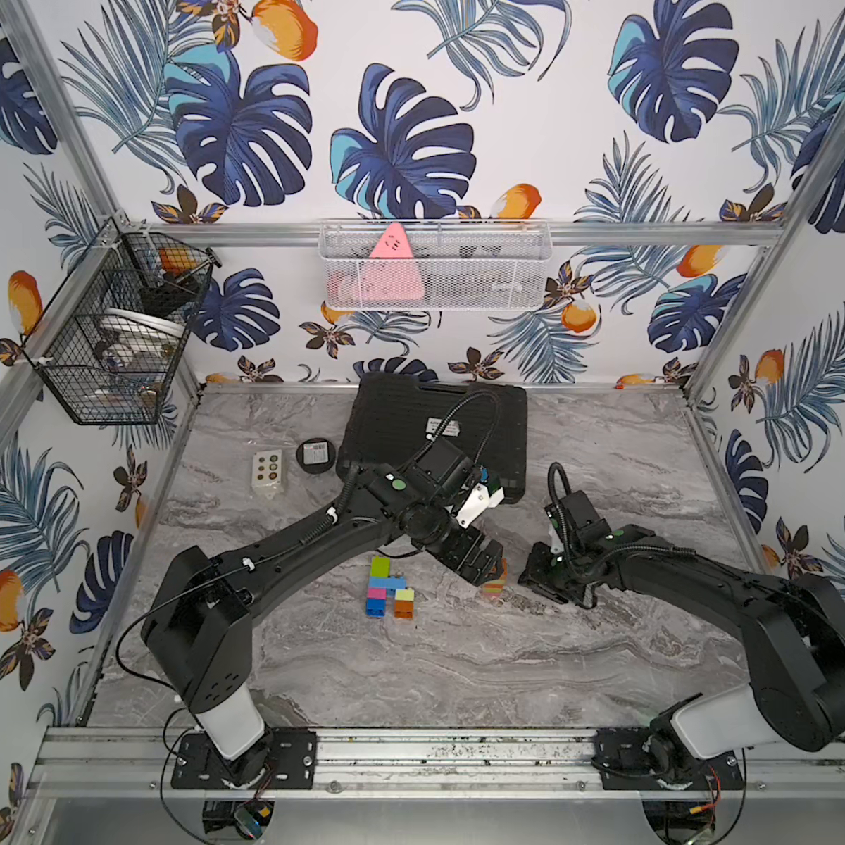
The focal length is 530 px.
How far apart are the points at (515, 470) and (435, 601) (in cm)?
28.4
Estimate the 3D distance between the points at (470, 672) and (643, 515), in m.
0.464
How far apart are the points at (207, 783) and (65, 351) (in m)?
0.654
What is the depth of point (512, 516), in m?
1.030
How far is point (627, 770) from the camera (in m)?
0.747
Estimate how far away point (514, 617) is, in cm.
89.9
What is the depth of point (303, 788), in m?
0.739
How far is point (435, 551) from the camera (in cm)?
72.2
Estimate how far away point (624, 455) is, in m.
1.130
